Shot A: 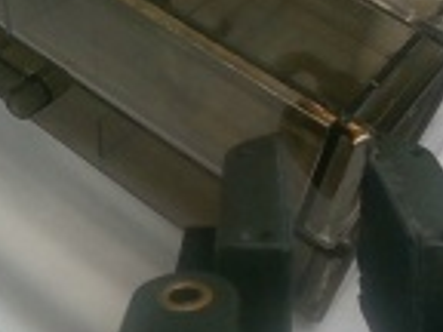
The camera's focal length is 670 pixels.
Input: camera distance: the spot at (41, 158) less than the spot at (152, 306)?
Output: no
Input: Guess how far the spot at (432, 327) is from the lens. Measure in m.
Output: 0.07 metres
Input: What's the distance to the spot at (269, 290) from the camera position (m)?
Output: 0.07 metres
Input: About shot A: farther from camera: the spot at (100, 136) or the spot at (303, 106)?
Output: the spot at (100, 136)
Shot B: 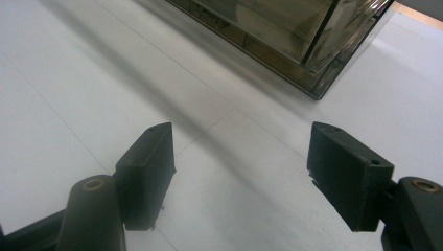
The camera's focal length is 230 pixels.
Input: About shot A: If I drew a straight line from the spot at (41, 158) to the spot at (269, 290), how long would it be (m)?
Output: 0.15 metres
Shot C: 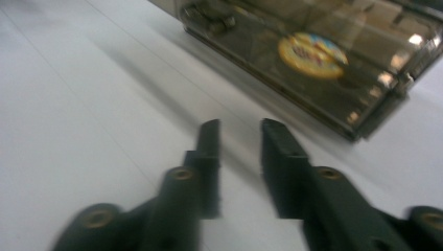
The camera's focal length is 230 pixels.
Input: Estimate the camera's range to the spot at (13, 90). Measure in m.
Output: 0.20 metres
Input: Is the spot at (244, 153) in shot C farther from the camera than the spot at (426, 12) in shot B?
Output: no
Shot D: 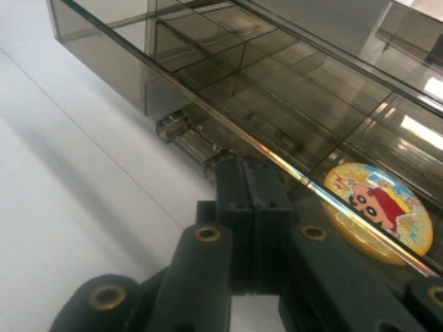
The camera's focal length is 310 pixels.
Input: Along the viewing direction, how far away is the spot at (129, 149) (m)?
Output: 0.22 metres
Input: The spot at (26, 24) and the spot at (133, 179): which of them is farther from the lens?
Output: the spot at (26, 24)
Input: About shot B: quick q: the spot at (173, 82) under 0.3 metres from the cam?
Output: yes
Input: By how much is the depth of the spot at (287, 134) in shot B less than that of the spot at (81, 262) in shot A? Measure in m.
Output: 0.03 metres
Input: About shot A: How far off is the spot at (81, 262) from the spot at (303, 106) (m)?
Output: 0.12 metres
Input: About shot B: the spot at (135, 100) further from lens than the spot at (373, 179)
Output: yes
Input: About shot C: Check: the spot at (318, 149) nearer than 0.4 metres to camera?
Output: yes
